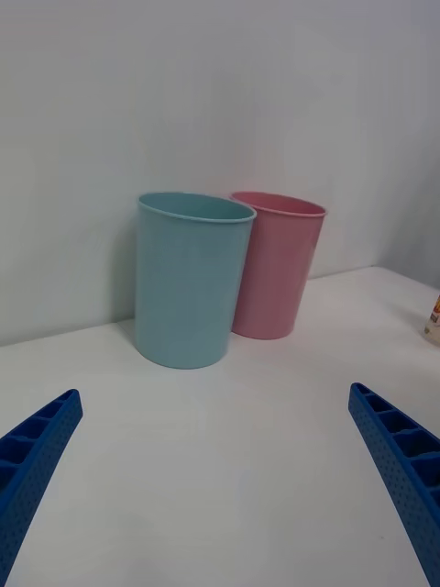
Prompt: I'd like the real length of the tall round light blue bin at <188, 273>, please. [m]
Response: 0.266 metres end to end.

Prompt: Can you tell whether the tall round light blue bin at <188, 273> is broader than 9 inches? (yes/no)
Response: No.

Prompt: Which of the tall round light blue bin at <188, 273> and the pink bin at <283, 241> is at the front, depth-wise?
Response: the tall round light blue bin

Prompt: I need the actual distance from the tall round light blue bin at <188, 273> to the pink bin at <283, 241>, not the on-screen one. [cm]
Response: Approximately 17.3 centimetres.

